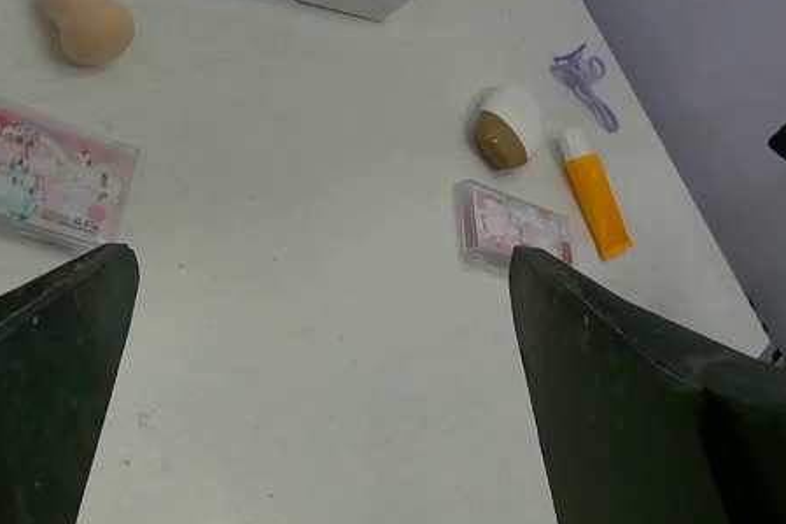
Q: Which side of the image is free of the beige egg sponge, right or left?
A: Right.
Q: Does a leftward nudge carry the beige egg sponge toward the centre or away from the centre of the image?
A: Away from the centre.
